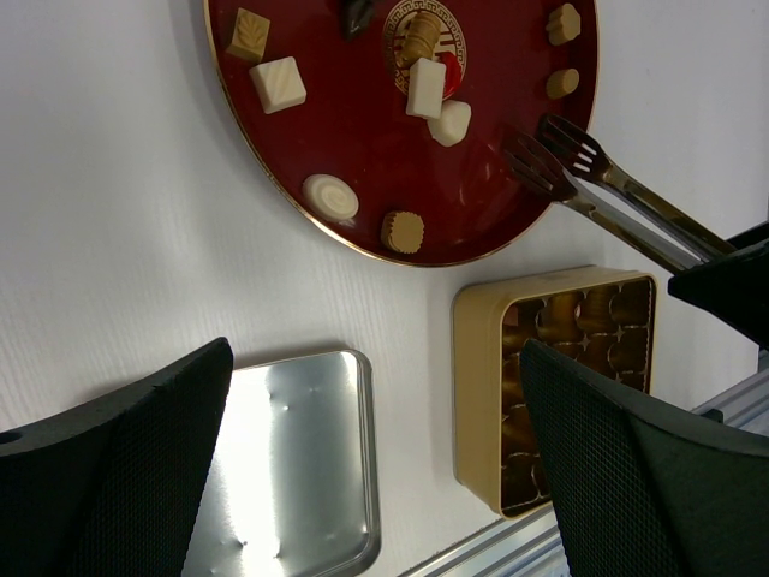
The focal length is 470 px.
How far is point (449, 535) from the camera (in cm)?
41.6
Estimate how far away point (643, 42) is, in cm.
43.6
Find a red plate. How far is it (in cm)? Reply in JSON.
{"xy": [351, 132], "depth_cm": 31.3}
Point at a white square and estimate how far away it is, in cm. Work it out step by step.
Location: (276, 78)
Endpoints: (257, 91), (300, 77)
Apparent size = sqrt((300 - 257)^2 + (91 - 77)^2) = 45 px
Real size ≈ 2.7 cm
Distance = focal length * real size / apparent size = 470 * 2.7 / 45 = 28.2 cm
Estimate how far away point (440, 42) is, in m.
0.331
